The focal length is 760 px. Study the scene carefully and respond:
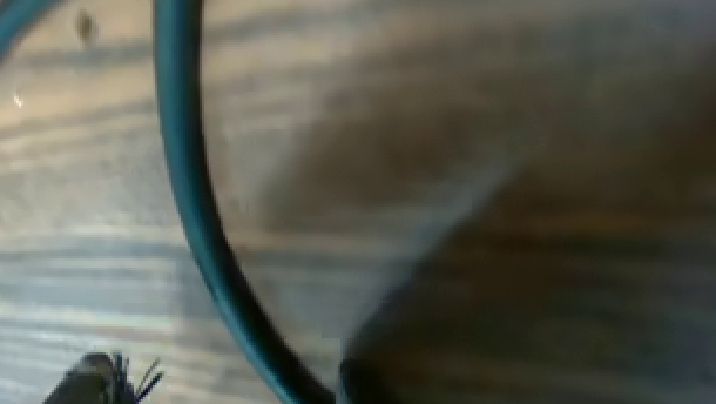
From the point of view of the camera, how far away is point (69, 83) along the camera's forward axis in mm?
93

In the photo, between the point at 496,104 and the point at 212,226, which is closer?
the point at 496,104

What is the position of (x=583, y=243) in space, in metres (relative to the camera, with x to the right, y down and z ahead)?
(0.020, 0.003, 0.074)

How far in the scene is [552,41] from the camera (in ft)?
0.208

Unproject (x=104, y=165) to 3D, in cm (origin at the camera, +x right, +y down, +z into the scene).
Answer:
(-3.4, -0.5, 9.9)

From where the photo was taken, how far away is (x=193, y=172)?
9.0 centimetres

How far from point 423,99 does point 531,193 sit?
13 millimetres

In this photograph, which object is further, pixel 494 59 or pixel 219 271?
pixel 219 271

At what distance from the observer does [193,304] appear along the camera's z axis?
108 mm

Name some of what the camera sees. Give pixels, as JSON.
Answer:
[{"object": "long cable", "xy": [177, 52]}]

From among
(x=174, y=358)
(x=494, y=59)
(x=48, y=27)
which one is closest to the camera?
(x=494, y=59)

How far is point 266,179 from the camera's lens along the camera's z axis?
8.7 centimetres

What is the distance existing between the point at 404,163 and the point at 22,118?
5.8 cm

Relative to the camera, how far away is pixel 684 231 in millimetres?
69

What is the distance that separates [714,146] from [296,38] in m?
0.037

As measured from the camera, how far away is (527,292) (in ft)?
0.262

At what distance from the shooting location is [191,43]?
8.0cm

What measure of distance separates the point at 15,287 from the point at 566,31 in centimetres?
10.7
